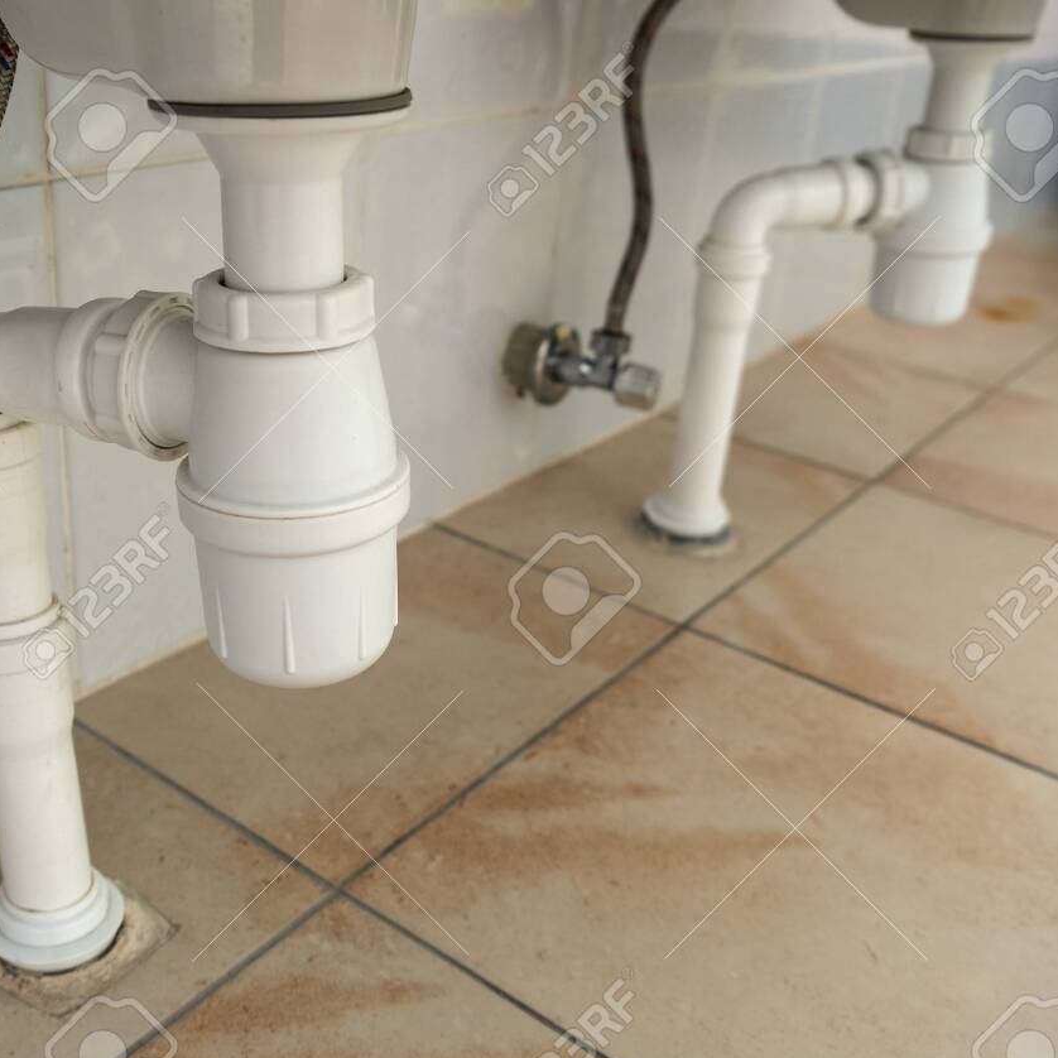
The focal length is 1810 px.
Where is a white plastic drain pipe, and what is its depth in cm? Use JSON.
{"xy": [239, 491], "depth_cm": 58.8}
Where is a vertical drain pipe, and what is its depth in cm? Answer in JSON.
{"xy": [14, 689], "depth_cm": 69.8}
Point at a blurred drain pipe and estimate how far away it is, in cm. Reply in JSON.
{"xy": [830, 197], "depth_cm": 105.0}
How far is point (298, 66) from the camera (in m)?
0.536
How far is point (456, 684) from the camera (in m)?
0.954
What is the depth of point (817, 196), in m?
1.047
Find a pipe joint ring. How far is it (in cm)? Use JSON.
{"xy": [284, 316], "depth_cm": 57.4}
